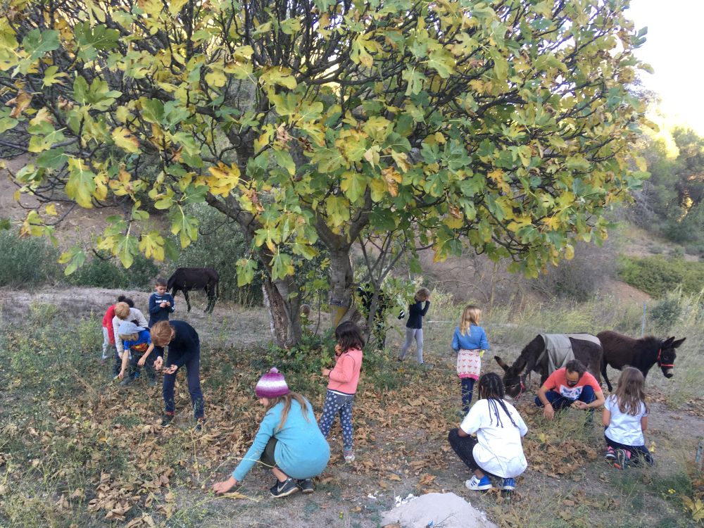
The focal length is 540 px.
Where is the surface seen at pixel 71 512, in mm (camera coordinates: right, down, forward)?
(-2136, 1895, 4086)

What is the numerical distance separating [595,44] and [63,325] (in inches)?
346

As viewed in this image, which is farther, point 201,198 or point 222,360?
point 222,360

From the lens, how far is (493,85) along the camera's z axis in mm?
5473

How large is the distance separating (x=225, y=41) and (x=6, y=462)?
419cm

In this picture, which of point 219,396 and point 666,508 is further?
point 219,396

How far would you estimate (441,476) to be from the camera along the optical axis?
5.22m

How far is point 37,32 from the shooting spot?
372cm

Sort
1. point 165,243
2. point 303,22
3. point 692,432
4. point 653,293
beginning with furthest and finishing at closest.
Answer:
1. point 653,293
2. point 692,432
3. point 303,22
4. point 165,243

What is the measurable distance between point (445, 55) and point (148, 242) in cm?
299

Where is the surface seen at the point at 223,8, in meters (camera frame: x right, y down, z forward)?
(-1.07, -2.14, 4.48)

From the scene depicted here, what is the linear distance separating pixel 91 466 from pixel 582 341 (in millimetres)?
6288

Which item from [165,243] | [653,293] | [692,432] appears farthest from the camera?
[653,293]

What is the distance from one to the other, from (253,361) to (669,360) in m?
5.91

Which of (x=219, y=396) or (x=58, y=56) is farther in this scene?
(x=219, y=396)

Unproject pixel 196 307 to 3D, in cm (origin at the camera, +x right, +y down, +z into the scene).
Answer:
(-359, 100, 1234)

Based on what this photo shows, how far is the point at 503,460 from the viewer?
469cm

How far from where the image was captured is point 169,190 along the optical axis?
4.36 metres

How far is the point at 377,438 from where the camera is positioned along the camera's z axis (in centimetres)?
608

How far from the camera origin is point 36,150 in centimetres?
374

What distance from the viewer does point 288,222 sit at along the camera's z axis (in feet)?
13.9

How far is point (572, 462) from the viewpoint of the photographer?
18.6 feet

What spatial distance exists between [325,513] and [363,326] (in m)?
4.22
